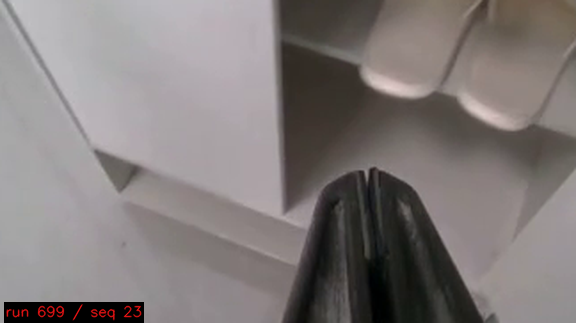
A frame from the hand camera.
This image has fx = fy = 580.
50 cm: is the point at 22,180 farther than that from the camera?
yes
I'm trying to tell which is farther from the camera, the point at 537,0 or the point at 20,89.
the point at 20,89
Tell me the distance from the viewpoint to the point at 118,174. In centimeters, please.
80.1 cm
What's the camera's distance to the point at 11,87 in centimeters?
91.1 cm
